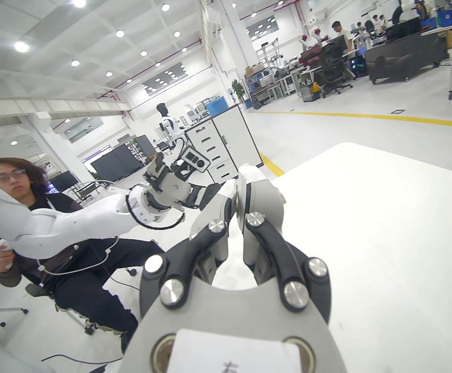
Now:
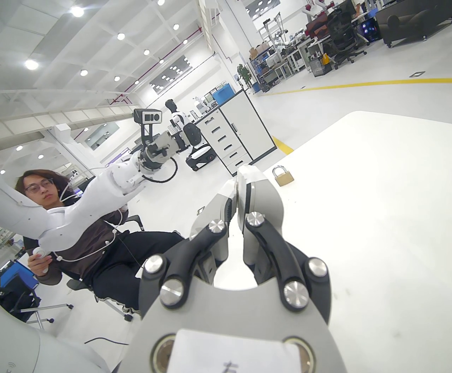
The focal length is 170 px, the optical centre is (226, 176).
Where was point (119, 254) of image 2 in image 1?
[88, 261]
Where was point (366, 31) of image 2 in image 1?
[354, 66]
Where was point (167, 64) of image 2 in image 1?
[163, 68]
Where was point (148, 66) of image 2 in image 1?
[143, 67]
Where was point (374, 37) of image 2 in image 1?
[360, 73]
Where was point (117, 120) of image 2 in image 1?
[102, 116]
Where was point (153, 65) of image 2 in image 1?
[149, 67]
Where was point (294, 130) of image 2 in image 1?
[281, 150]
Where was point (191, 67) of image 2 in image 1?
[187, 75]
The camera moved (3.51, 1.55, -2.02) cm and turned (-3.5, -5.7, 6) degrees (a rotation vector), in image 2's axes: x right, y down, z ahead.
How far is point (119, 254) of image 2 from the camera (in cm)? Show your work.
In image 1: (88, 261)
Lens distortion: too large to triangulate
Depth: about 112.5 cm
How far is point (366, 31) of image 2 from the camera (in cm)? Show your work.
In image 1: (354, 66)
Lens distortion: too large to triangulate
Depth: about 327.1 cm
